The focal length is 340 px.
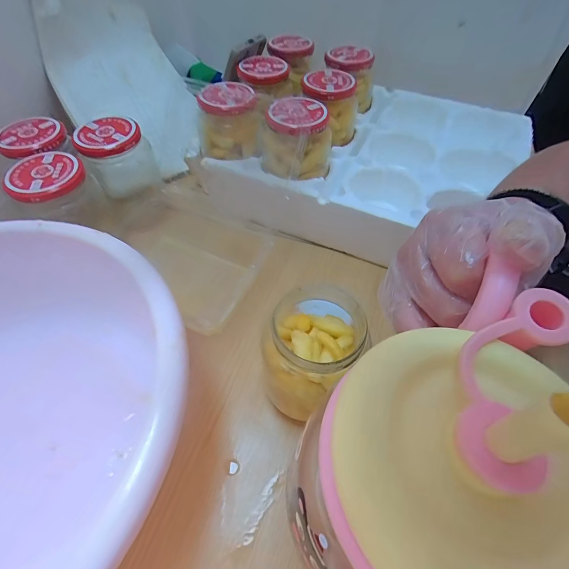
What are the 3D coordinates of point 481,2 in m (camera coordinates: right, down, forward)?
(0.275, -0.394, 0.469)

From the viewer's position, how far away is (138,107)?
1.613ft

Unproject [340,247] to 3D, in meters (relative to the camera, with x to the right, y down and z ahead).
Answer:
(0.072, -0.047, 0.428)

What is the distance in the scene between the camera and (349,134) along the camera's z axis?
0.483m

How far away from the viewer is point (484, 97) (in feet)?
2.527

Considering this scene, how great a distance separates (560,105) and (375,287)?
1.722 ft

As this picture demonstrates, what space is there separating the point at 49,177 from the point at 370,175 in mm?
357

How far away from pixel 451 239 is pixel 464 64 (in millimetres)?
667

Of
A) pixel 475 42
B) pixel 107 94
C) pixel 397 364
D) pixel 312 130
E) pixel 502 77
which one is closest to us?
pixel 397 364

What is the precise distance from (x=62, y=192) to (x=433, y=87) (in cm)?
70.6

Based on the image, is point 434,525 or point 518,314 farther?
point 518,314

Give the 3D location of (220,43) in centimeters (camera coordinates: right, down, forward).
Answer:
(-13.3, -49.9, 69.6)

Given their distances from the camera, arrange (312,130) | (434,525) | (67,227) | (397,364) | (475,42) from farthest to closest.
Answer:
(475,42) → (312,130) → (67,227) → (397,364) → (434,525)

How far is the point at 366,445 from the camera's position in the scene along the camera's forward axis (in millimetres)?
107

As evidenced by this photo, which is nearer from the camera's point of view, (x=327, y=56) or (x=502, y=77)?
(x=327, y=56)

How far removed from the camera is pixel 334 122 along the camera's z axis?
444 mm

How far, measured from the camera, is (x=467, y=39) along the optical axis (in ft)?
1.851

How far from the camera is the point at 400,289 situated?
0.199m

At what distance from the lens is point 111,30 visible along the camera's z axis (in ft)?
1.574

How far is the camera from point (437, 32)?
50.6 centimetres

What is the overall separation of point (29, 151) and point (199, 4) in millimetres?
467

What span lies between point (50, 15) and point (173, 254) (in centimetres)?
33.1

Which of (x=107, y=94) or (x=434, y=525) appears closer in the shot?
(x=434, y=525)
